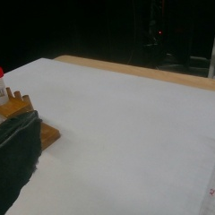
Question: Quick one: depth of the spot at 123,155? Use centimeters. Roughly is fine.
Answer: About 28 cm.

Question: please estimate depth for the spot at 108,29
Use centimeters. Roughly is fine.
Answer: About 160 cm.

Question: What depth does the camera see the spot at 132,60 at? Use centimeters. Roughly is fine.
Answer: About 169 cm.

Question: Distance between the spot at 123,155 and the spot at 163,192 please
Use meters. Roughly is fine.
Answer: About 0.08 m.

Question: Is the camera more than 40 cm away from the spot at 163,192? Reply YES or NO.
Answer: NO.

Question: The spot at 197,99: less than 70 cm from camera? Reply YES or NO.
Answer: YES.

